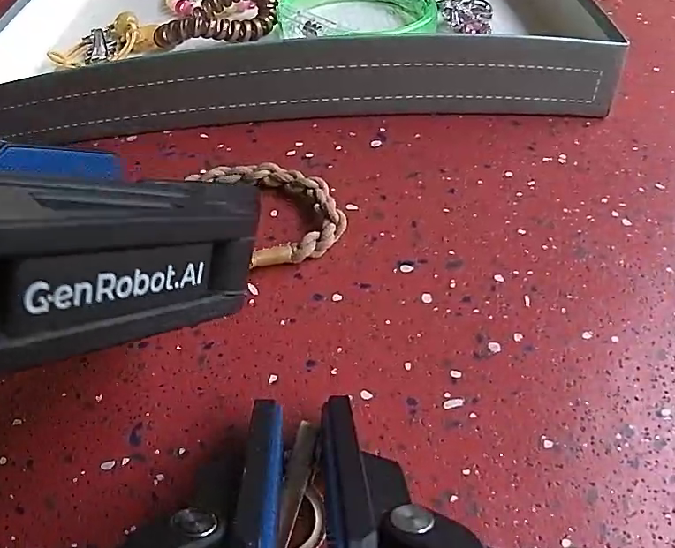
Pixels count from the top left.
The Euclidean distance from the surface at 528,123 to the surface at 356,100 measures 6.9 cm.
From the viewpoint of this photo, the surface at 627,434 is 12.4 cm away.
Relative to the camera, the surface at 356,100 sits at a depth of 19.6 cm.
